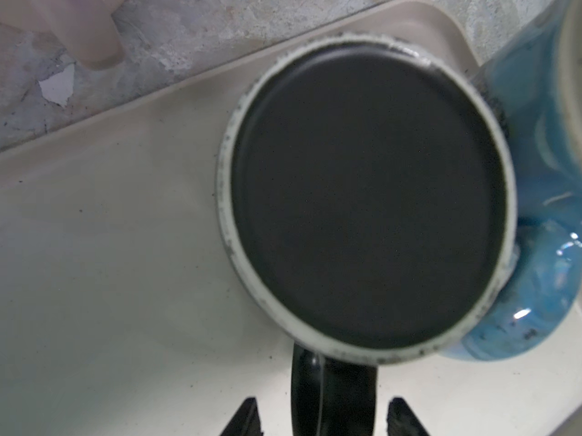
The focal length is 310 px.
gripper pushed 0.09 m where it points... still short of the beige rectangular tray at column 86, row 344? (Y/N)
N
what sideways move puts the gripper in line with the beige rectangular tray in m? Positive means right.
-0.111
